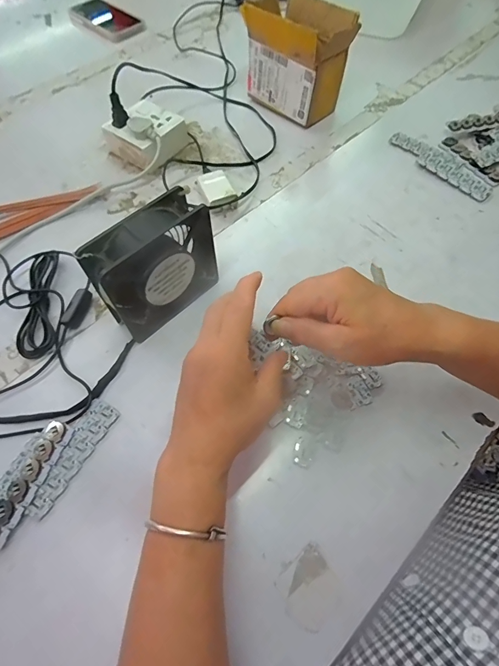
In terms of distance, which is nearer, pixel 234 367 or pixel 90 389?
pixel 234 367

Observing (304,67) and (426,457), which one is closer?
(426,457)

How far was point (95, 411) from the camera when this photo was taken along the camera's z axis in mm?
354

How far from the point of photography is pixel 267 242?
0.461 meters

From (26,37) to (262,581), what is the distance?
0.987 meters

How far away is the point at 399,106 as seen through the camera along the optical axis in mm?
599

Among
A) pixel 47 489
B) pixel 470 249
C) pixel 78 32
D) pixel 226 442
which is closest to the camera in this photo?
pixel 226 442

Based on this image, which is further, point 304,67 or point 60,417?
point 304,67

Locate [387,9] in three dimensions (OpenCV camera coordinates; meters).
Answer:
(0.248, -0.578, 0.655)

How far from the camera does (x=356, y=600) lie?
282 millimetres

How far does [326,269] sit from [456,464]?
24.3cm

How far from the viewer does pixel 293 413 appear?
0.353 meters

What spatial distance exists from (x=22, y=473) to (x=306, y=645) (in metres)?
0.271

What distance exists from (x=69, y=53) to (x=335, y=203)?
0.594 m

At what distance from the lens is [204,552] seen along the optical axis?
0.757 feet

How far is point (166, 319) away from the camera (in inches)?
15.76

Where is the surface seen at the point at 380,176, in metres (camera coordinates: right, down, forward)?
(0.184, -0.220, 0.517)

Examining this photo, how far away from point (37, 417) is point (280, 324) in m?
0.253

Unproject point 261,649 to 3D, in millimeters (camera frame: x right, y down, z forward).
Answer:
(9, 236, 273)

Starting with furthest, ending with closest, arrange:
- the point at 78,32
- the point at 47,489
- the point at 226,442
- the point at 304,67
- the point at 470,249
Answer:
1. the point at 78,32
2. the point at 304,67
3. the point at 470,249
4. the point at 47,489
5. the point at 226,442

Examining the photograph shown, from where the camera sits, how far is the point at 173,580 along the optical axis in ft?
0.735

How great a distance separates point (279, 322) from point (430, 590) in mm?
214

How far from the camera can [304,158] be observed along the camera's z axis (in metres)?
0.541
